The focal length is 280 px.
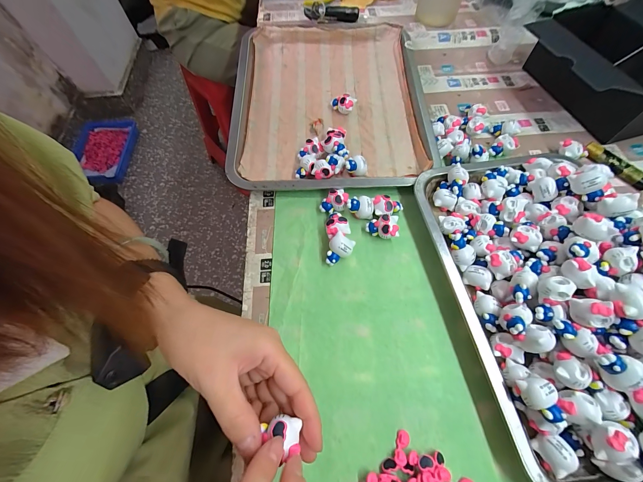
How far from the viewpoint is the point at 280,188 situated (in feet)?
1.077

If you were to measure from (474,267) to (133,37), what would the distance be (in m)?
2.488

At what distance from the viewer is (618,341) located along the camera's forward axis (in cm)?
21.1

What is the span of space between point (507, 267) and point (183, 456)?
1.208ft

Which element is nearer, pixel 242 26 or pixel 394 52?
pixel 394 52

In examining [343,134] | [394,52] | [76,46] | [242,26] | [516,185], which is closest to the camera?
[516,185]

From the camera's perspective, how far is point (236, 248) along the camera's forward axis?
117.9cm

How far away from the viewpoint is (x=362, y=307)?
0.901ft

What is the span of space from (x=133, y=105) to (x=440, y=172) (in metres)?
1.966

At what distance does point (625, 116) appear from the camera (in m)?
0.341

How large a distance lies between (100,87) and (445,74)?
6.078 feet

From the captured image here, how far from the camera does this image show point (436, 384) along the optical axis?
0.241m

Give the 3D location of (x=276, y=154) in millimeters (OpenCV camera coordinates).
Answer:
(-60, -114, 369)

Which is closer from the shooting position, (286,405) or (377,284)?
(286,405)

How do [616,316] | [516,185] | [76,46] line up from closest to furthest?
[616,316], [516,185], [76,46]

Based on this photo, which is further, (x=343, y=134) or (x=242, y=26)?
(x=242, y=26)

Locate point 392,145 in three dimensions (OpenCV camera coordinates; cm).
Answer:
(9.5, -12.9, 37.5)

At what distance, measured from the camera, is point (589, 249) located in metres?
0.235

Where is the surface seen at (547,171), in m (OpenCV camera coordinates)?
(0.247, -0.076, 0.305)

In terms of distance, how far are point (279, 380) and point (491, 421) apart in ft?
0.610

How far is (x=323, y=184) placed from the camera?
0.327m

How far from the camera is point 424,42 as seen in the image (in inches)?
18.37

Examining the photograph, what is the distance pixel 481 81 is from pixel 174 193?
132.0 centimetres
